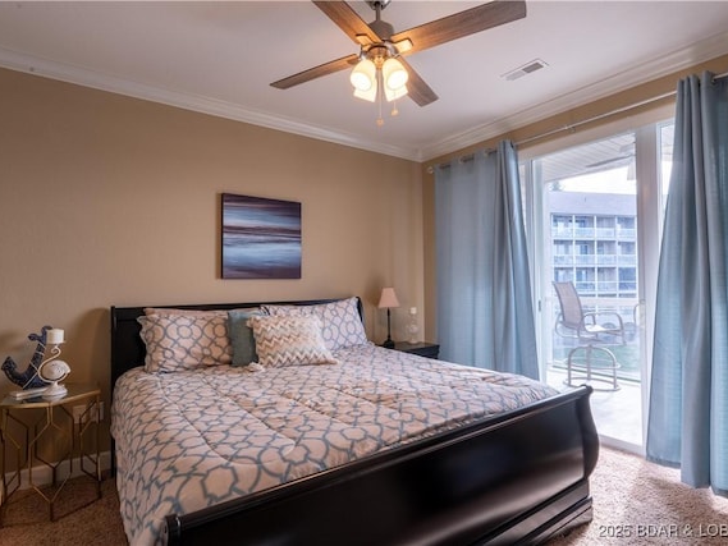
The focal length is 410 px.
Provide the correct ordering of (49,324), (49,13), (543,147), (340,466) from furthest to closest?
(543,147) → (49,324) → (49,13) → (340,466)

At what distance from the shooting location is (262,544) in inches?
42.0

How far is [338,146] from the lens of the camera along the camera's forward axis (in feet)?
12.6

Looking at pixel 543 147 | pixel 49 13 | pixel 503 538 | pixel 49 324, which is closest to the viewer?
pixel 503 538

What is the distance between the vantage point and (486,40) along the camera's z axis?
2.33 m

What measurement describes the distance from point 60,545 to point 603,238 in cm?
366

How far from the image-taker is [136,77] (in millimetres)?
2768

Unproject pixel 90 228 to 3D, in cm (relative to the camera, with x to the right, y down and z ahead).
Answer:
(-177, -29, 269)

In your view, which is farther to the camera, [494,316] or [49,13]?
[494,316]

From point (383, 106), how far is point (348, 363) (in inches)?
79.0

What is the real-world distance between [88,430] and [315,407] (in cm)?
189

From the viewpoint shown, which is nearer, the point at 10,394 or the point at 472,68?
the point at 10,394

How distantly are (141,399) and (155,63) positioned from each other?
203 centimetres

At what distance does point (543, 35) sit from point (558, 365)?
2421 millimetres

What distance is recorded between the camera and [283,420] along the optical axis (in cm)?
156

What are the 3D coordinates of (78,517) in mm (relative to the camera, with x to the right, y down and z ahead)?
(-1468, 1259, 2142)

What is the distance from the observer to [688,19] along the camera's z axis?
2163 mm

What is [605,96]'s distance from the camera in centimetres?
287

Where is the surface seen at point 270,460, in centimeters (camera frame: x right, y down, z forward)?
(-28, 56, 122)

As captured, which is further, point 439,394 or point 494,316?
point 494,316

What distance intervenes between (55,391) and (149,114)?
190 cm

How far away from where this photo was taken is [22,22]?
2203 mm

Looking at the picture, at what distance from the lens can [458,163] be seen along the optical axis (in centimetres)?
383
